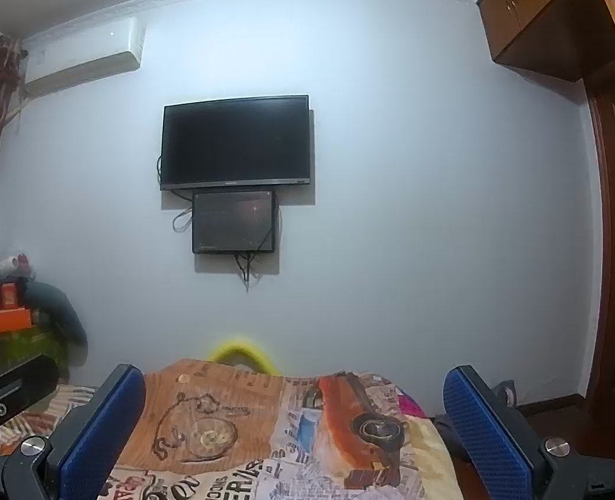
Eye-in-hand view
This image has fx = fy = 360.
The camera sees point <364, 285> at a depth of 1.7 metres.
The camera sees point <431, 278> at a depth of 1.7 metres.
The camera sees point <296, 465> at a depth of 0.6 metres.
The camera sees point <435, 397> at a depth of 1.7 metres.
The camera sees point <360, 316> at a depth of 1.7 metres.
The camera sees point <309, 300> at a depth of 1.7 metres.
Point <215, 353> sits 1.7 metres from the camera.
